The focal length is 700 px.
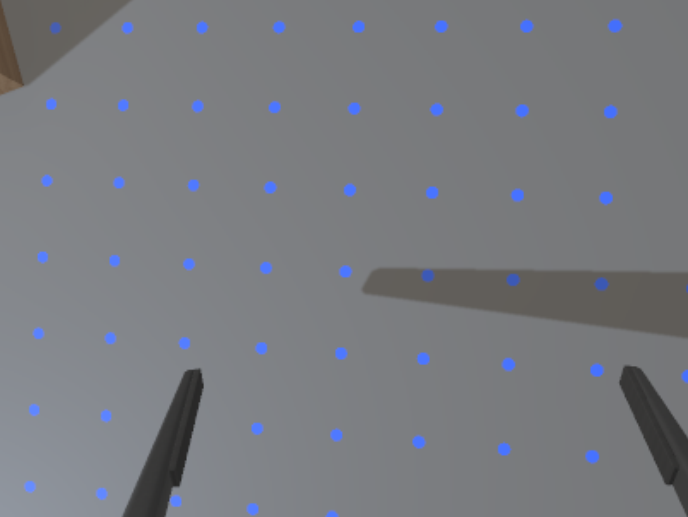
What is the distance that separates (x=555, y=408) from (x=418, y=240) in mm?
59

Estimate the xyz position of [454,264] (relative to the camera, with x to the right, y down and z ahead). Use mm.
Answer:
(31, 2, 198)

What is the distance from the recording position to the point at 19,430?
21.3 cm

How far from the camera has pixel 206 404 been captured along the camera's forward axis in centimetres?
20.5

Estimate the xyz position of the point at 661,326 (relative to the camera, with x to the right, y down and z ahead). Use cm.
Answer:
(8.5, 1.8, 18.9)

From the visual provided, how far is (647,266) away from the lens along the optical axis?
190 millimetres

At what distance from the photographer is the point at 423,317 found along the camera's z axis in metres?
0.198

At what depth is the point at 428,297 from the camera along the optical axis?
0.650 feet

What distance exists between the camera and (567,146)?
195 mm

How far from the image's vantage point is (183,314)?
208 millimetres

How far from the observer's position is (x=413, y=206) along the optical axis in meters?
0.200

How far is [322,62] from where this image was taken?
0.207 m

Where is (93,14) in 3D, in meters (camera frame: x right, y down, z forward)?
(-0.076, -0.074, 0.218)
